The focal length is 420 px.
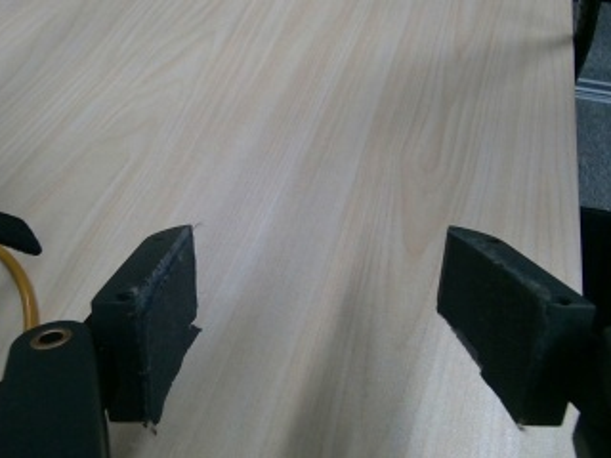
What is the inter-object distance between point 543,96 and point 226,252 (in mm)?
202

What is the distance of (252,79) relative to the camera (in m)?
0.263

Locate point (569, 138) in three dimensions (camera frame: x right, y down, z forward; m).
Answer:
(0.140, -0.048, 0.227)

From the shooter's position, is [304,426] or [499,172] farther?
[499,172]

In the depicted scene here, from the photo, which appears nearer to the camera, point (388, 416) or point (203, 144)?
point (388, 416)

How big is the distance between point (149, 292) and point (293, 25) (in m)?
0.272

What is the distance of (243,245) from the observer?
195 millimetres

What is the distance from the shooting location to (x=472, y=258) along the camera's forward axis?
9.2 centimetres

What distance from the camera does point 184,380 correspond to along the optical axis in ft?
0.527

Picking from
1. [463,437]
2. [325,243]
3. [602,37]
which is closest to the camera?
[463,437]

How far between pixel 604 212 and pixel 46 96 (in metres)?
0.484

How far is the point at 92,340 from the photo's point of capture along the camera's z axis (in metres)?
0.066

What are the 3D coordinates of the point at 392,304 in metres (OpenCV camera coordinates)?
(0.036, 0.032, 0.177)

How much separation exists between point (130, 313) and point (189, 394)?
0.104m

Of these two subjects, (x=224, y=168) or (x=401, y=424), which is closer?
(x=401, y=424)

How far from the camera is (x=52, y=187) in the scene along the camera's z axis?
21.8 centimetres

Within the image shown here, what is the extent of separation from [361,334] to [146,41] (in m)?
0.257

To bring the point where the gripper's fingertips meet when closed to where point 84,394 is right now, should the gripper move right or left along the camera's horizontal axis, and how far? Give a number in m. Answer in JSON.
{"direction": "left", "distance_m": 0.033}

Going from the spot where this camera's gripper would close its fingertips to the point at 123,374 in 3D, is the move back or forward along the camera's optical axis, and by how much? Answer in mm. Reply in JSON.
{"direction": "back", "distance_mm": 43}

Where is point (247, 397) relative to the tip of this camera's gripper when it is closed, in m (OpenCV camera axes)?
(-0.026, 0.057, 0.043)

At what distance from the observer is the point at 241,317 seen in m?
0.175

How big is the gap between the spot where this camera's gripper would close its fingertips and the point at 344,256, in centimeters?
7.8

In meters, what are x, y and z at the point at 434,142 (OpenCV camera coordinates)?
(0.069, -0.047, 0.228)

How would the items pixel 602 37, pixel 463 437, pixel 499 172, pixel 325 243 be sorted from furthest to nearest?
pixel 602 37, pixel 499 172, pixel 325 243, pixel 463 437

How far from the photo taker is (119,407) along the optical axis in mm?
72

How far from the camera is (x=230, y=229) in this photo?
20.0cm

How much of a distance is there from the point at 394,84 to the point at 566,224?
123 millimetres
